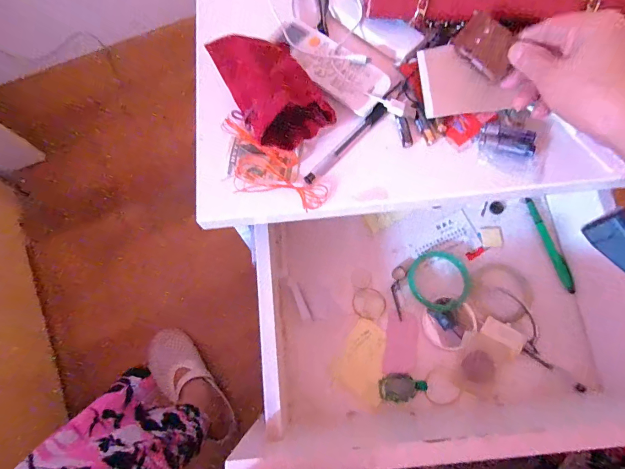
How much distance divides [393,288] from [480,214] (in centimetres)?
15.8

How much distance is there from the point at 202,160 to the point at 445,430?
387 mm

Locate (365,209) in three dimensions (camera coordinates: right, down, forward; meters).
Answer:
(0.048, -0.022, 0.323)

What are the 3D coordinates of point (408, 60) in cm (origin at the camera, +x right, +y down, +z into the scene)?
(9.6, -17.3, 35.6)

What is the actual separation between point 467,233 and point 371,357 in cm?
20.5

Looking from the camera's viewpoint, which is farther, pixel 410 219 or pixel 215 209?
pixel 410 219

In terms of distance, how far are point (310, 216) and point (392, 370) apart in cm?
22.7

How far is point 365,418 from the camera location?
40.2 cm

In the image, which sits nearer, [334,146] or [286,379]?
[334,146]

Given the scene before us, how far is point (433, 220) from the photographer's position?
477 millimetres

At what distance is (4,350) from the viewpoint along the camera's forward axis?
0.57 meters

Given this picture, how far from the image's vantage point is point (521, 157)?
0.32m

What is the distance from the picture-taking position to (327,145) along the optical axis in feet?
1.08

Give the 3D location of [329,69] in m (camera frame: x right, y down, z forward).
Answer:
(0.016, -0.155, 0.335)

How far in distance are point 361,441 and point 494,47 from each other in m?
0.41

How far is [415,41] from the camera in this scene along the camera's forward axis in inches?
14.10

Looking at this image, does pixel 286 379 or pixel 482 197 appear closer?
pixel 286 379

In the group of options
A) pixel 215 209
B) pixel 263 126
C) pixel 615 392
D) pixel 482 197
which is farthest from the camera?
pixel 482 197

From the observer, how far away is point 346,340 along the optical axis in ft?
1.44

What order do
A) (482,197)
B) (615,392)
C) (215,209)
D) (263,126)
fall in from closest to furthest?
1. (263,126)
2. (215,209)
3. (615,392)
4. (482,197)

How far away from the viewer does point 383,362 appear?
1.389ft

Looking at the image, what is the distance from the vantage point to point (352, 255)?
0.47 m

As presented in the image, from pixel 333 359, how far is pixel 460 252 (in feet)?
0.70
